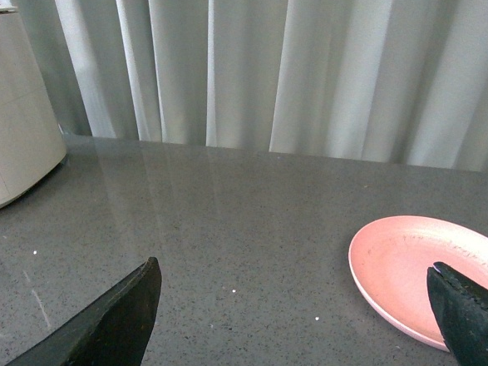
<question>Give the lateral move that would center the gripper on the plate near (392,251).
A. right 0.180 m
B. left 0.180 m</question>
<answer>A</answer>
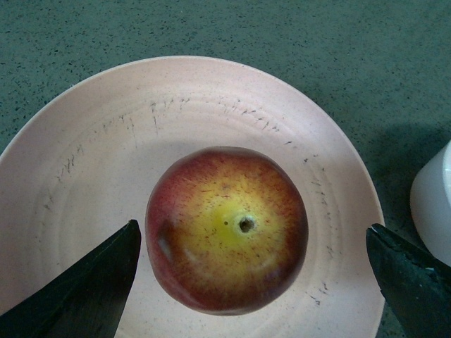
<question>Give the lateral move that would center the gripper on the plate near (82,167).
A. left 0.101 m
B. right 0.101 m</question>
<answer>A</answer>
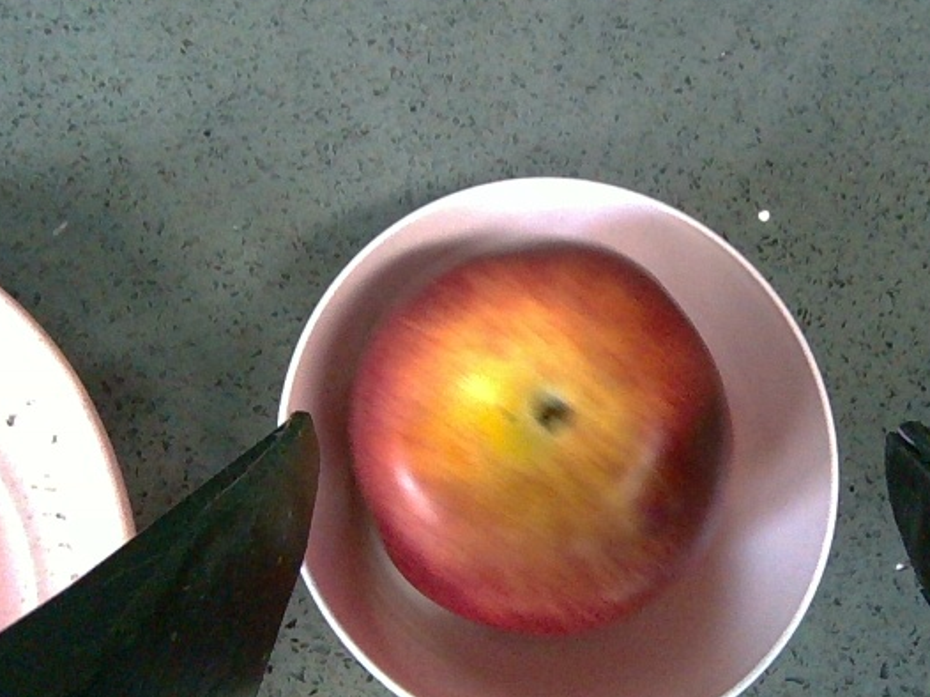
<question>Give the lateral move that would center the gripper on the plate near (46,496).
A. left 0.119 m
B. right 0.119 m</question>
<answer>A</answer>
